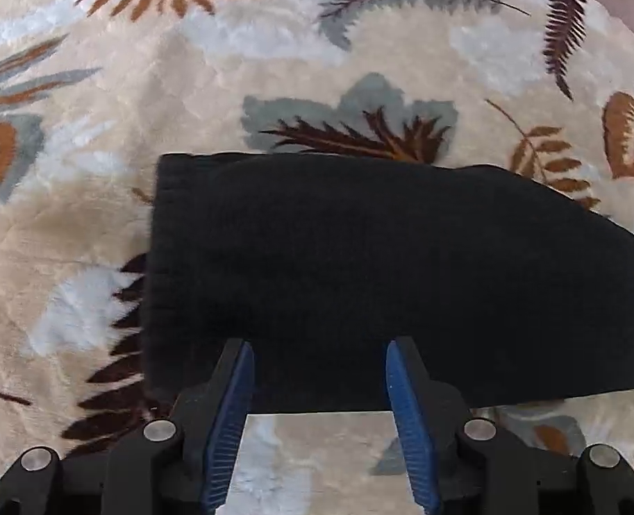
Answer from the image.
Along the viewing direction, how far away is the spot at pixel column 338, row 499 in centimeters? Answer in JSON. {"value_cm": 19.0}
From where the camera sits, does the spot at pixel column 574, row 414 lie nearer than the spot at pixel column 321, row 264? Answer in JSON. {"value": false}
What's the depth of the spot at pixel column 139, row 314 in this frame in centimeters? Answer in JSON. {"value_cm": 19.2}
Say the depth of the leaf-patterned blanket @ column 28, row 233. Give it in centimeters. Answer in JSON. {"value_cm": 18.4}
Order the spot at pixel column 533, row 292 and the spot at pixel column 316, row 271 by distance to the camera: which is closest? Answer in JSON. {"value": "spot at pixel column 316, row 271"}
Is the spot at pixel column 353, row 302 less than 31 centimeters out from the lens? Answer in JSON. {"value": true}
